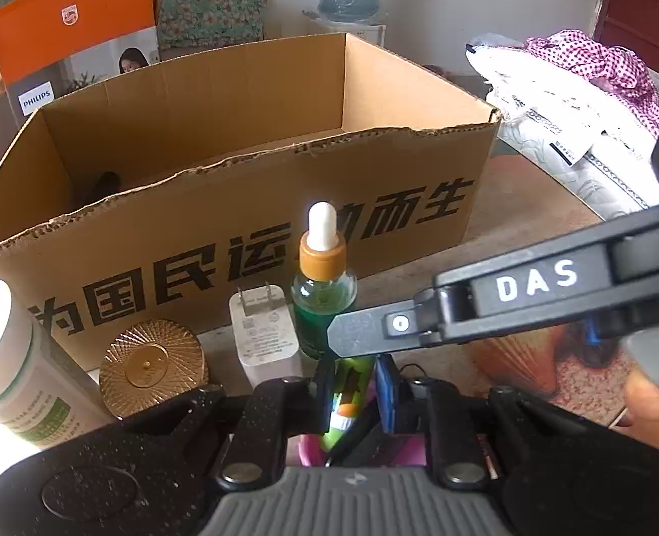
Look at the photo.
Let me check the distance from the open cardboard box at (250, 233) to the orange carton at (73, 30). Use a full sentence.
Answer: The Euclidean distance from the open cardboard box at (250, 233) to the orange carton at (73, 30) measures 94.5 cm.
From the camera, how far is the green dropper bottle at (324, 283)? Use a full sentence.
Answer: The estimated depth of the green dropper bottle at (324, 283) from the camera is 17.6 cm.
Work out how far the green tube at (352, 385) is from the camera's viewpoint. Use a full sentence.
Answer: Measured from the camera, the green tube at (352, 385) is 15.5 cm away.
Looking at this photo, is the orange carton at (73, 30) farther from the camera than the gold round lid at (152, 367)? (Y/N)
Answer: Y
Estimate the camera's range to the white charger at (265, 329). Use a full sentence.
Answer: Looking through the camera, the white charger at (265, 329) is about 17.5 cm away.
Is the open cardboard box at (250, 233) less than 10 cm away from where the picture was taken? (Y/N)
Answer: N
